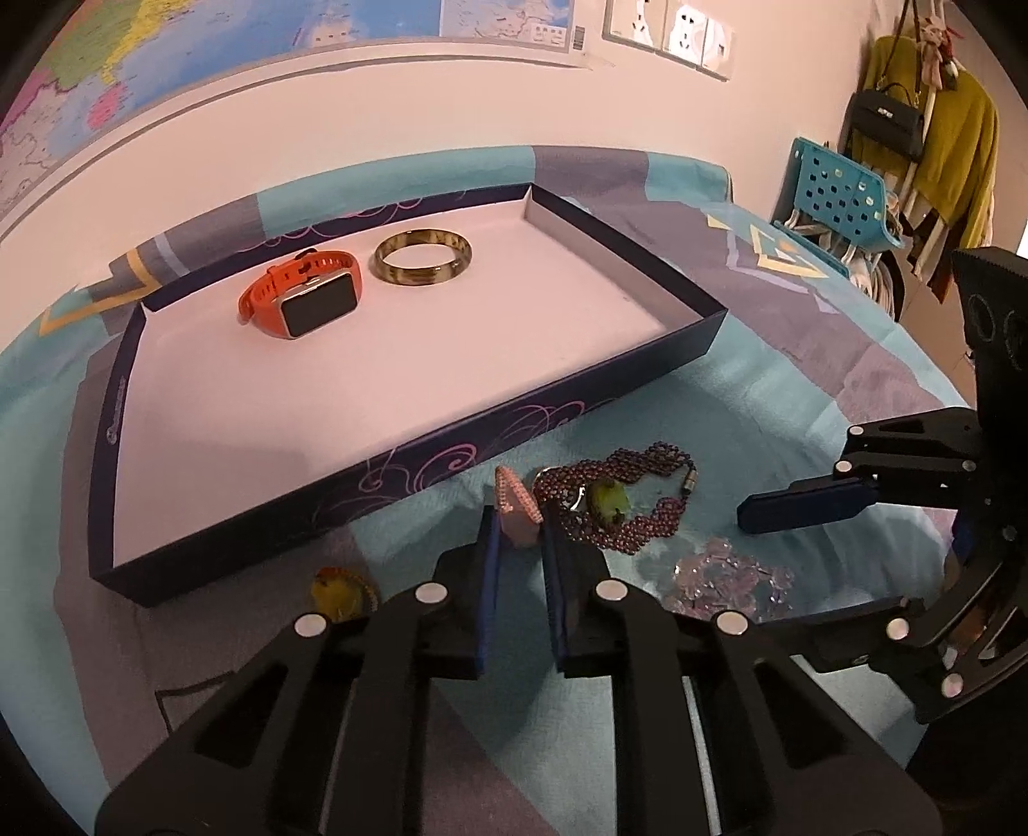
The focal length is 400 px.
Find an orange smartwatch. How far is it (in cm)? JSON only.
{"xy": [315, 289], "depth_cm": 16.9}
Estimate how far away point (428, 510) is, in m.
0.133
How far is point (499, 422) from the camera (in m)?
0.131
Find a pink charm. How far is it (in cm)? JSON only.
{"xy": [519, 512], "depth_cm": 12.3}
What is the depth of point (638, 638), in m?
0.063
